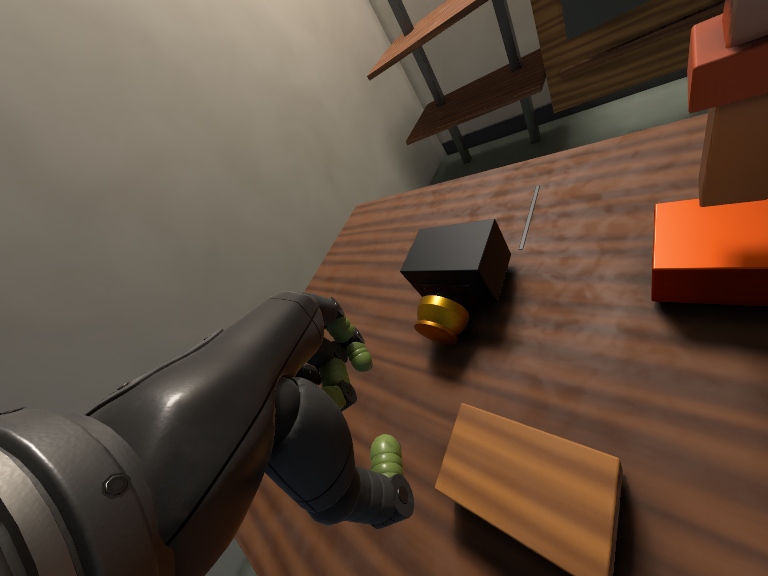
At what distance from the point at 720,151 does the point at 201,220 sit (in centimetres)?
144.7

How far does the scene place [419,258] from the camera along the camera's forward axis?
440 mm

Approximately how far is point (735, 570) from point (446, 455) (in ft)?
0.682

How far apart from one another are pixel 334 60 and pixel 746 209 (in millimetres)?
2011

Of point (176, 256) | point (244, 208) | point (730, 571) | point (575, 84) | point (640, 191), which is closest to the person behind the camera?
point (730, 571)

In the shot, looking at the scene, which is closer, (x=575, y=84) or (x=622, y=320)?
(x=622, y=320)

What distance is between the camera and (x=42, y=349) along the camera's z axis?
2.984 ft

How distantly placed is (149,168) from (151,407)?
4.625 feet

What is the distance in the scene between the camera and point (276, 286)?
1.468 metres

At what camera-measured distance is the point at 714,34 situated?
170 millimetres

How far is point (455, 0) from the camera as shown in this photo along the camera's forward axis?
58.20 inches

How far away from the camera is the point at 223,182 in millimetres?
1276

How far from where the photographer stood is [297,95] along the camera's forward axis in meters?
1.524

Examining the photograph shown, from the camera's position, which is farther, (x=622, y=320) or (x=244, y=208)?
(x=244, y=208)

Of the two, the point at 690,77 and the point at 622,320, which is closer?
the point at 690,77

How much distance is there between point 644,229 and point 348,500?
461mm

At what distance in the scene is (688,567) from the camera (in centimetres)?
21.2

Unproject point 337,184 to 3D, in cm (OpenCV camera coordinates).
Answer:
(-28.1, -62.5, 173.0)

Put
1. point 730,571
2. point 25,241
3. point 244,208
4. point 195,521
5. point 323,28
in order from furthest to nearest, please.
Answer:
point 323,28 → point 244,208 → point 25,241 → point 730,571 → point 195,521

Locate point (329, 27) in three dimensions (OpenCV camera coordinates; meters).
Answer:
(-0.316, -1.508, 1.659)

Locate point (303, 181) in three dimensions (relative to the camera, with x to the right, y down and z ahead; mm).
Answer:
(-439, -581, 1564)

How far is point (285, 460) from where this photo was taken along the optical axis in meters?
0.087

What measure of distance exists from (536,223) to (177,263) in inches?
50.69
